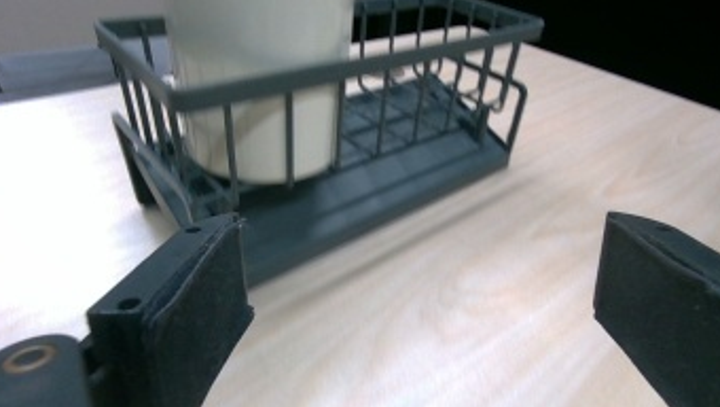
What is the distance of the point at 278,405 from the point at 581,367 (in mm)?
131

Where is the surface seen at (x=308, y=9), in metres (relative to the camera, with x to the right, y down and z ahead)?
(-0.019, -0.073, 0.174)

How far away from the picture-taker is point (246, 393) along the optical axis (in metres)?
0.18

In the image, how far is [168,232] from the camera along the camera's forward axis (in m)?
0.25

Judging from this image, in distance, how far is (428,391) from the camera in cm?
18.5

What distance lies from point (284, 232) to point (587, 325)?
156mm

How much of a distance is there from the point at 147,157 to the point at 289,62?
92 mm

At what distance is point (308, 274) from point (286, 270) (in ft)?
0.04

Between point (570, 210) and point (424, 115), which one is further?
point (424, 115)

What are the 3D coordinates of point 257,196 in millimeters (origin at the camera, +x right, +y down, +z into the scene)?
(-52, -4, 239)

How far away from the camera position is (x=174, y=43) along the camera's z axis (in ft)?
0.61

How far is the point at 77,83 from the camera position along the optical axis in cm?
195.8

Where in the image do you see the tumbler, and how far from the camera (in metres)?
(255, 54), 0.177 metres

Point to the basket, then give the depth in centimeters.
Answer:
(414,149), 29.7 centimeters

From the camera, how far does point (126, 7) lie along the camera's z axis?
4.620 feet

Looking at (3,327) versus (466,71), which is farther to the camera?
(466,71)

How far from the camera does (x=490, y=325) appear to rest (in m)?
0.21

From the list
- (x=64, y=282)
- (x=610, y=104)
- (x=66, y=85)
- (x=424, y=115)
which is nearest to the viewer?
(x=64, y=282)

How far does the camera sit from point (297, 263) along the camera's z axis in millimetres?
236
